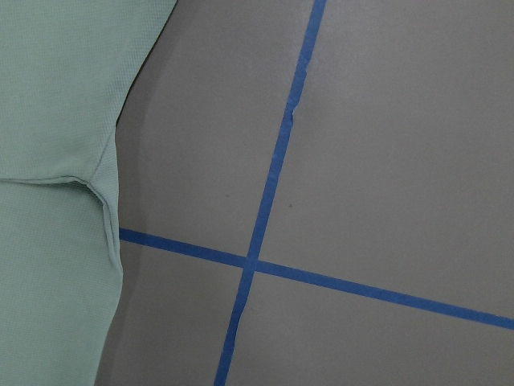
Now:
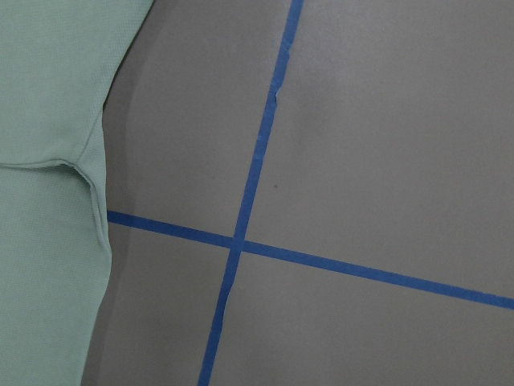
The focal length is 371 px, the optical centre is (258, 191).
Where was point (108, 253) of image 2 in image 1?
[120, 272]
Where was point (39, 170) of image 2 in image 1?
[50, 186]
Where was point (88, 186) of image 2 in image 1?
[101, 204]
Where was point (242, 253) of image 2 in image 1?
[256, 273]
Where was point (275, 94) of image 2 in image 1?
[292, 112]
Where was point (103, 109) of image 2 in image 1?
[116, 126]
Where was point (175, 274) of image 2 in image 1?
[187, 293]
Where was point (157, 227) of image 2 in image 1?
[170, 245]
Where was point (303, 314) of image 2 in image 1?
[316, 335]
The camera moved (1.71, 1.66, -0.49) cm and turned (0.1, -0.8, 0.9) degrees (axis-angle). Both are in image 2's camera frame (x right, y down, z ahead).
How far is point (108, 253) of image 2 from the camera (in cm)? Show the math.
Same point in image 1: (120, 272)
Lens distortion: small
Corrected for the turn = (120, 272) rotated by (-0.1, 0.8, -0.9) degrees = (127, 274)
Parallax in y = 274 - 253 = 21 px
Pixels from centre = 274 - 191 = 83 px
Depth = (focal length * move down - pixels from centre * move ahead) / parallax = (371 * 1.66 - 83 * (-0.49)) / 21 = (615.86 - (-40.67)) / 21 = 656.53 / 21 = 31.3 cm
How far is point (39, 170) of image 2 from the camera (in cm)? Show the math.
Same point in image 1: (50, 186)
Lens distortion: small
Corrected for the turn = (50, 186) rotated by (-0.1, 0.8, -0.9) degrees = (57, 190)
Parallax in y = 190 - 170 = 20 px
Pixels from centre = 190 - 191 = -1 px
Depth = (focal length * move down - pixels from centre * move ahead) / parallax = (371 * 1.66 - (-1) * (-0.49)) / 20 = (615.86 - 0.49) / 20 = 615.37 / 20 = 30.8 cm
